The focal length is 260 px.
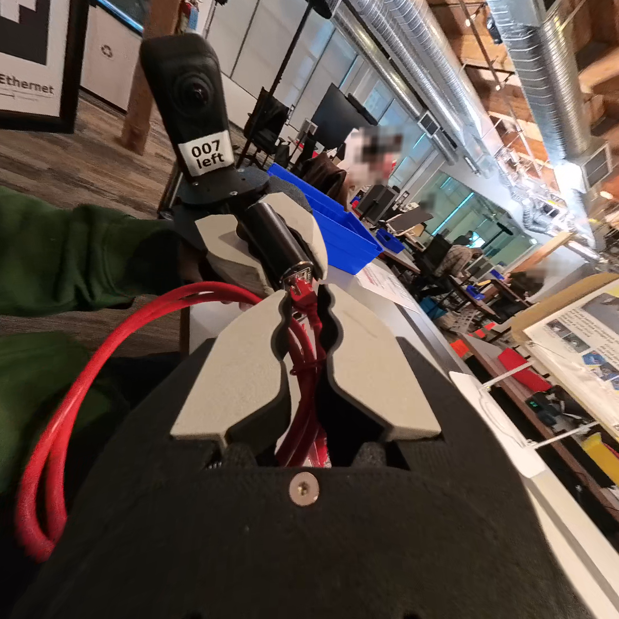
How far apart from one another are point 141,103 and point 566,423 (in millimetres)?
3811

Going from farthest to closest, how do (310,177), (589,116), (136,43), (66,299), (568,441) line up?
1. (589,116)
2. (136,43)
3. (310,177)
4. (568,441)
5. (66,299)

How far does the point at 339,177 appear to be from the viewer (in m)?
2.32

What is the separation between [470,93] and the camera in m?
4.50

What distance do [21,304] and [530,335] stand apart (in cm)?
84.6

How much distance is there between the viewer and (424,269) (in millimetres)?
4139

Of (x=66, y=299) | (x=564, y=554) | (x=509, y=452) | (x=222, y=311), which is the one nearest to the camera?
(x=66, y=299)

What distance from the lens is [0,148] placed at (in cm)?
145.9

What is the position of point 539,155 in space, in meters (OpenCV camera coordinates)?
(4.272, -2.861, 4.816)

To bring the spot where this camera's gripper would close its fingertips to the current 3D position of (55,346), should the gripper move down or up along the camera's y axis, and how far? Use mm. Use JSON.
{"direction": "down", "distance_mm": 46}

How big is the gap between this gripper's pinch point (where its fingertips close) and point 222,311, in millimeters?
203

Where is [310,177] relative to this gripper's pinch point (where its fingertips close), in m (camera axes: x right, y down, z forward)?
(0.015, -1.214, 2.266)

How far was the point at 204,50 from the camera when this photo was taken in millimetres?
156

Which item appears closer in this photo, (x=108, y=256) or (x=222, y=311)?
(x=108, y=256)

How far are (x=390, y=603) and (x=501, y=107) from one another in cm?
684.2

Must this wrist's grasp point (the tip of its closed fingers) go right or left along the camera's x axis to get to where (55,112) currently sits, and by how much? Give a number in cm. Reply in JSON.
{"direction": "left", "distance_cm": 40.5}

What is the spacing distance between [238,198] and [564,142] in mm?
4669

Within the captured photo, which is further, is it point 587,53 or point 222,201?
point 587,53

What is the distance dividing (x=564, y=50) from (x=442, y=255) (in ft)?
7.18

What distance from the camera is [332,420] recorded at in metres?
0.07

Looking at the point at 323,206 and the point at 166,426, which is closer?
the point at 166,426

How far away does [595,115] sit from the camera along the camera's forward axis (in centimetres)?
359.2

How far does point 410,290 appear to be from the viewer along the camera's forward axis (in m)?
4.62

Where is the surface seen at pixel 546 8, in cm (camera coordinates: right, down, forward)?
(175.9, -223.3, 192.7)

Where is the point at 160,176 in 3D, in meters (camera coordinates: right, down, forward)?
(-1.348, -1.200, 2.343)

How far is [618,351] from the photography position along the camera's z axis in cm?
50.5

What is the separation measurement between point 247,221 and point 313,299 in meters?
0.06
